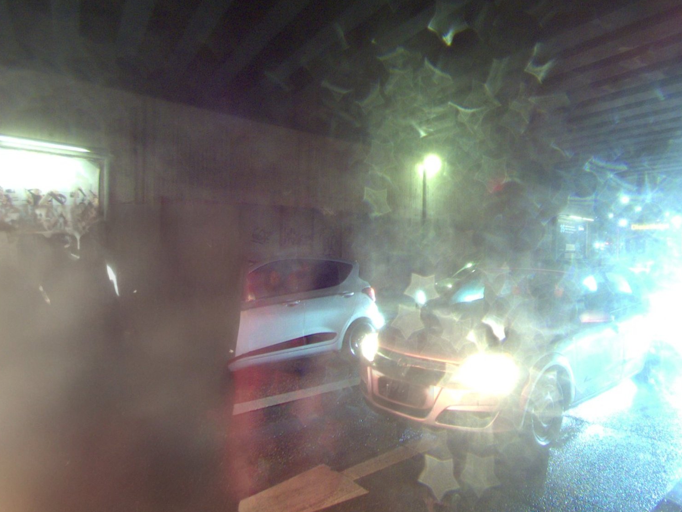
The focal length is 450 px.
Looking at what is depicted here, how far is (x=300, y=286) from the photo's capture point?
5.89 m

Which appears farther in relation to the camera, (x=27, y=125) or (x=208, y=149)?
(x=208, y=149)

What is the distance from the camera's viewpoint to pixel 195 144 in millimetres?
11261

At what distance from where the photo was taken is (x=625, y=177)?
2232 centimetres

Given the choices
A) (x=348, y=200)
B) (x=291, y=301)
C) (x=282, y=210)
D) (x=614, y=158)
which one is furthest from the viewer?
(x=614, y=158)

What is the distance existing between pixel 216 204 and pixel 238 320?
692cm

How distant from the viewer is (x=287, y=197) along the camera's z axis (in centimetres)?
1289

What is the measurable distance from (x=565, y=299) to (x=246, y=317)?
3.40 m

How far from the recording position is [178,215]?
1104 cm

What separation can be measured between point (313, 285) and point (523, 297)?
262 cm

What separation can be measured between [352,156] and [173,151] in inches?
215

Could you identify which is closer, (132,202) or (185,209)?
(132,202)

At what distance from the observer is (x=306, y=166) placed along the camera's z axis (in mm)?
13313

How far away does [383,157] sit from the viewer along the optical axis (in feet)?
49.7

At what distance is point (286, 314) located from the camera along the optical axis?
5644mm

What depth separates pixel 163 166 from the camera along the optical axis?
426 inches

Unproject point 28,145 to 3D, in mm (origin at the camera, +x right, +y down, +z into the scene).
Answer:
(-5983, -2048, 9117)

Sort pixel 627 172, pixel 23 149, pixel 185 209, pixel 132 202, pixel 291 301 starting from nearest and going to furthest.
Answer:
pixel 291 301, pixel 23 149, pixel 132 202, pixel 185 209, pixel 627 172

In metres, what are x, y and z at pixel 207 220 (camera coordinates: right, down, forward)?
(-3.27, -0.84, 11.41)

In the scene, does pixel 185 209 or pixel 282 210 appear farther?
pixel 282 210

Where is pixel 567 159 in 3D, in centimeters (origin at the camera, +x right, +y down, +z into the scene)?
(956, -390, 1861)

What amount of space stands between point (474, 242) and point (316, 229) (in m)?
7.99

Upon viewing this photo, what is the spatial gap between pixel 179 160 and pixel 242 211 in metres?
1.94
